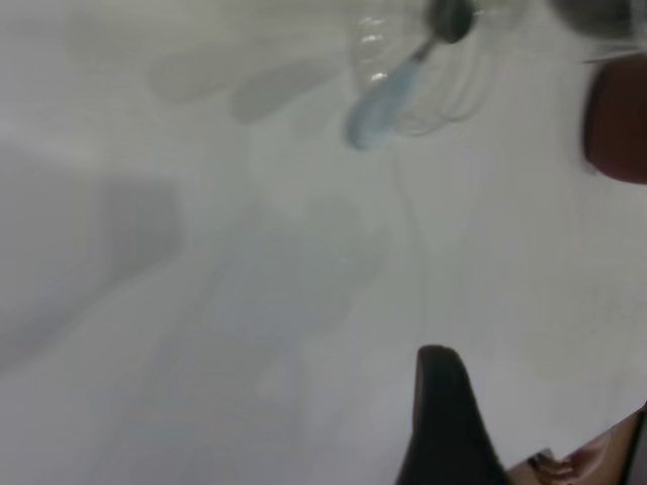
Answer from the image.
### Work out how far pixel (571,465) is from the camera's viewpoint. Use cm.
63.0 centimetres

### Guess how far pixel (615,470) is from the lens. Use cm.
87.9 centimetres

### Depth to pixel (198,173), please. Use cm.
20.1 centimetres

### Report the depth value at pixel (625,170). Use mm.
427 millimetres

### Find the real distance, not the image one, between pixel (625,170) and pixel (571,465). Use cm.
34.2 centimetres

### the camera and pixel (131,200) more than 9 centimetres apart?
Yes

